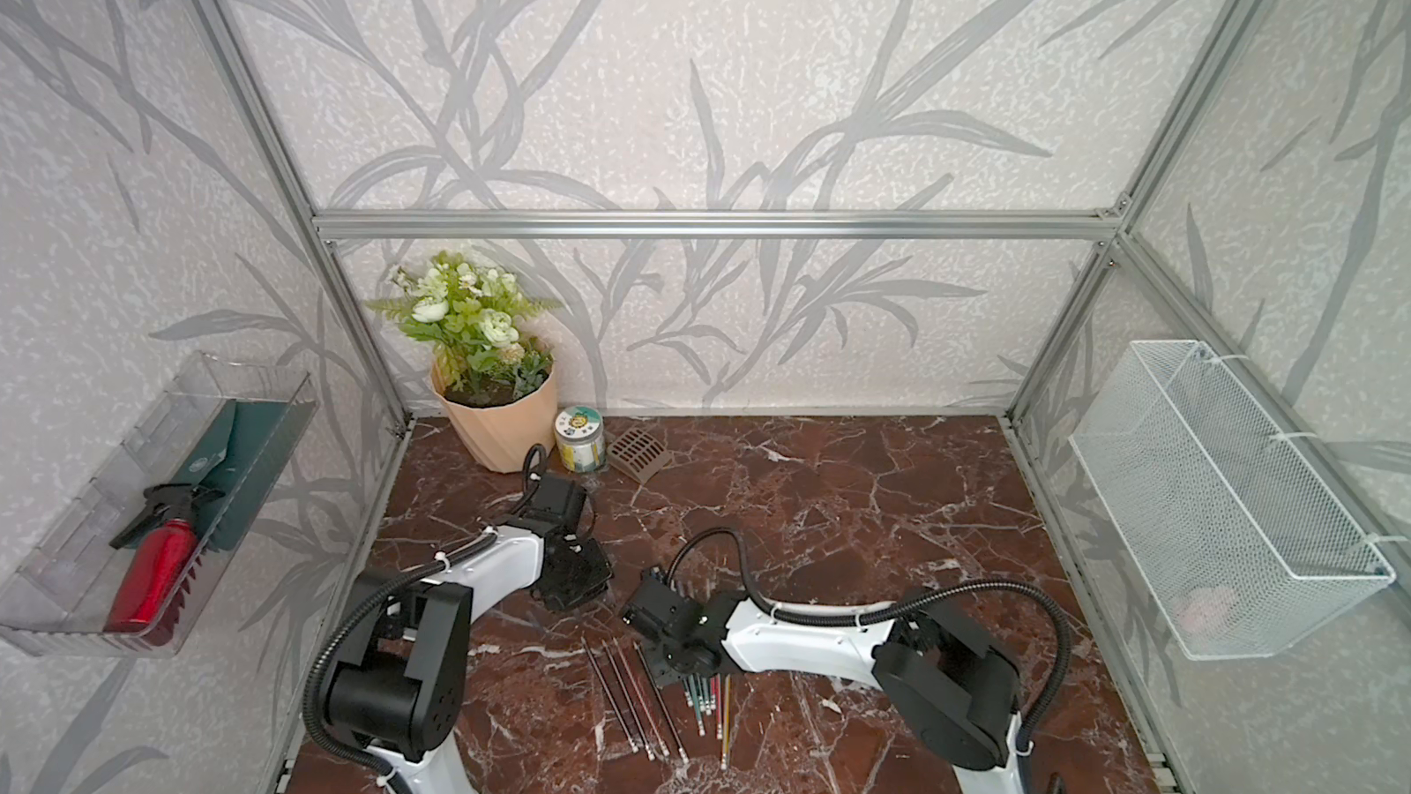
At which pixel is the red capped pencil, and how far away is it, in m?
(664, 752), 0.839 m
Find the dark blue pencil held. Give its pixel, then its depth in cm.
(648, 752), 83.8 cm
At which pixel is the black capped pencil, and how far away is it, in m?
(682, 757), 0.838 m
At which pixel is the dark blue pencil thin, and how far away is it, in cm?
(630, 743), 84.7 cm
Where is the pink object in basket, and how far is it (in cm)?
(1203, 615), 72.7 cm
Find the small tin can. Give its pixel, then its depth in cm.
(579, 429), 109.8 cm
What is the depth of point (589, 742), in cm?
85.2
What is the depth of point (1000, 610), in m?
0.98
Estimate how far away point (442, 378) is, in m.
1.08
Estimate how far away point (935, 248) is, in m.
1.02
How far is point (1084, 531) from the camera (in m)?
1.09
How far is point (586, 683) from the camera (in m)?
0.90
